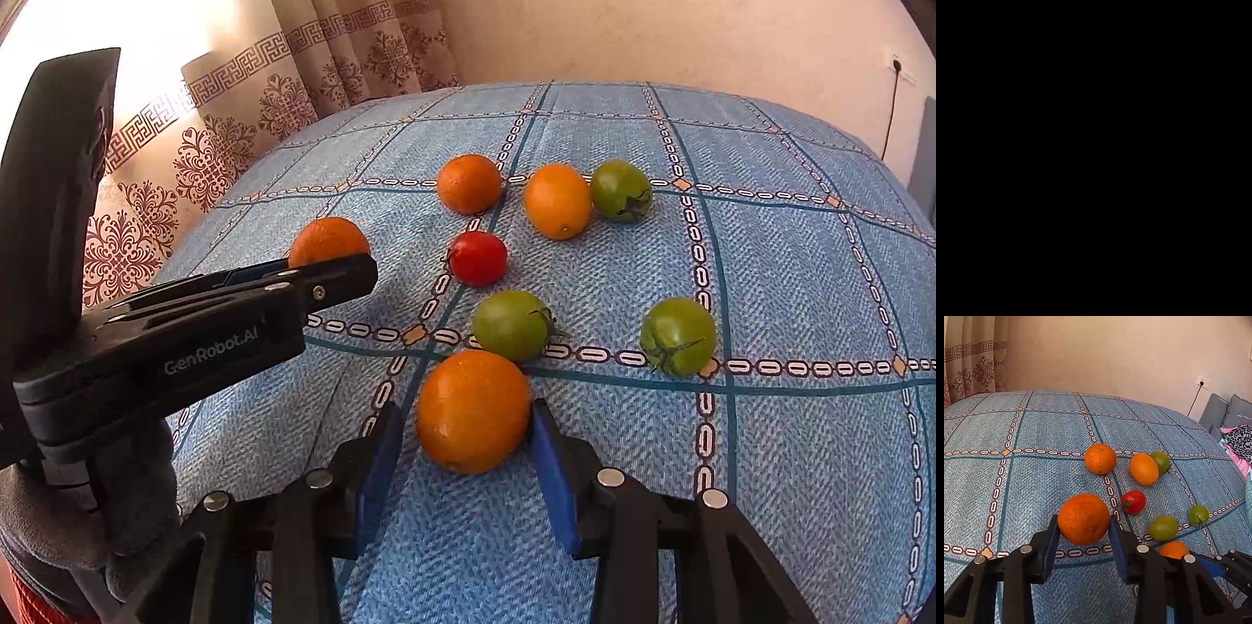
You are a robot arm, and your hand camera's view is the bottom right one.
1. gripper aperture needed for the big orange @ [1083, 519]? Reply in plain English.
About 1.5 inches, judging by the image.
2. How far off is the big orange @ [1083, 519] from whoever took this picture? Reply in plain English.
Its depth is about 3.9 inches.
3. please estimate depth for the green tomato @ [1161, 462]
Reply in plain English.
Roughly 7.7 inches from the viewpoint.
